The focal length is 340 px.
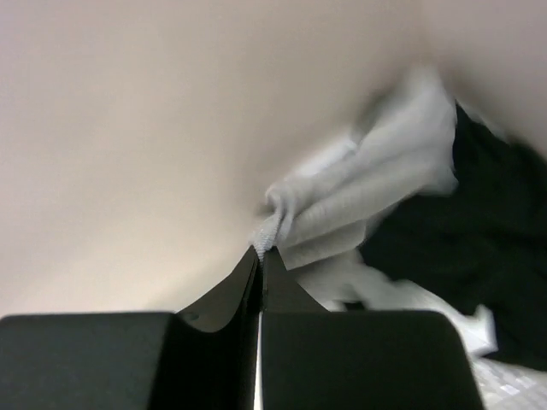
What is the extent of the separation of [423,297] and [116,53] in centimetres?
37.6

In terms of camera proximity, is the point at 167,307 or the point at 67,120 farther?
the point at 167,307

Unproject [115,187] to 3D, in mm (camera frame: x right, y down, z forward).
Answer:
(-177, -23, 373)

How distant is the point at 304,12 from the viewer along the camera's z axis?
299 millimetres

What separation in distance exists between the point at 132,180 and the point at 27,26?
167 mm

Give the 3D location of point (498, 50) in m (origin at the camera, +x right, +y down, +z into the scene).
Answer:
(0.177, -0.124, 0.263)

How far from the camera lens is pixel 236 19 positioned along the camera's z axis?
28.4cm

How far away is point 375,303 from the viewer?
369mm

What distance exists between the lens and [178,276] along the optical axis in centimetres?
53.7

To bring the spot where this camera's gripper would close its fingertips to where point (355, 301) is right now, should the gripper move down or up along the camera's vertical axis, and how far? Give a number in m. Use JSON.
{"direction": "down", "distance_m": 0.086}

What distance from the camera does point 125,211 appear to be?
1.321ft

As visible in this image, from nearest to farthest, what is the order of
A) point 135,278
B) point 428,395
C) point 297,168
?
point 428,395 < point 297,168 < point 135,278

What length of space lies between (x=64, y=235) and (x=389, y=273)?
0.380 metres

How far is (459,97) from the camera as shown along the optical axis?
1.239 feet

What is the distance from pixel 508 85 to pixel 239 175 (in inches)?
11.30

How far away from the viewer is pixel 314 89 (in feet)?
1.195

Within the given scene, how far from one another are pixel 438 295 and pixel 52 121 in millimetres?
408

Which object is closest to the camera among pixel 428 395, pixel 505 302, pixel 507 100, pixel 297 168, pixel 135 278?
pixel 428 395

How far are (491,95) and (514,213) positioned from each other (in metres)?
0.114

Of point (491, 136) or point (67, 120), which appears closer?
point (67, 120)

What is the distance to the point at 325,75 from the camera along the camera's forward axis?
1.166 ft

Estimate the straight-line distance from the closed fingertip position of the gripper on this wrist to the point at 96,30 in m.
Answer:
0.232

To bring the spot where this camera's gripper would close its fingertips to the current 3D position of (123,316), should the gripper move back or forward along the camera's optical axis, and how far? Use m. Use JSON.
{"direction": "back", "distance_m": 0.115}

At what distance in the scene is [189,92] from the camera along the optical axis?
320 mm

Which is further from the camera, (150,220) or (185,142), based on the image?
(150,220)

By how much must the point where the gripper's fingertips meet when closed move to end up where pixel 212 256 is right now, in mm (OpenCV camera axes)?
(-93, 57, 379)

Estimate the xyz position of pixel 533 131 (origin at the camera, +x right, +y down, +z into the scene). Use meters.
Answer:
(0.232, -0.068, 0.298)
